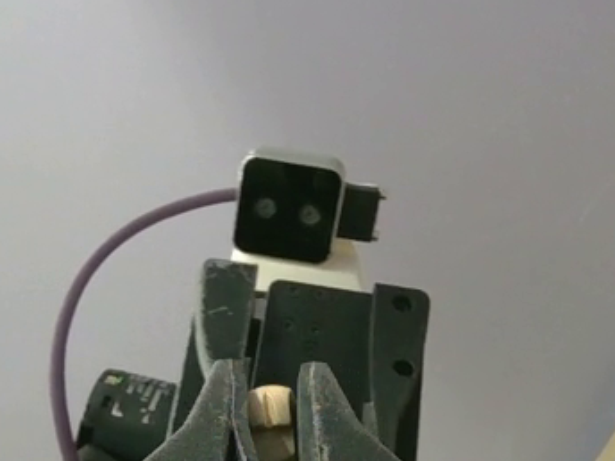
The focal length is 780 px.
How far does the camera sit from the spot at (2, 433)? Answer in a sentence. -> Measured from the camera, the spot at (2, 433) is 70.6 centimeters away.
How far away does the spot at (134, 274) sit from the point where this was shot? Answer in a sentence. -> The spot at (134, 274) sits 70.0 centimeters from the camera.
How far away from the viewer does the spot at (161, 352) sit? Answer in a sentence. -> The spot at (161, 352) appears at a camera distance of 70.2 centimeters.
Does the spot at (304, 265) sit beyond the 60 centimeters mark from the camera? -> No.
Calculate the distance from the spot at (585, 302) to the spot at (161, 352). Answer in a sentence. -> Going straight from the spot at (585, 302) to the spot at (161, 352) covers 39.2 centimeters.
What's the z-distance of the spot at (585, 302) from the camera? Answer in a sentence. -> In this image, the depth of the spot at (585, 302) is roughly 71.9 centimeters.
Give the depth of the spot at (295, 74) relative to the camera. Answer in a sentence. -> The spot at (295, 74) is at a depth of 70.0 centimeters.
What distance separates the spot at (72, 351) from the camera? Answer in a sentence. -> The z-distance from the camera to the spot at (72, 351) is 70.0 centimeters.
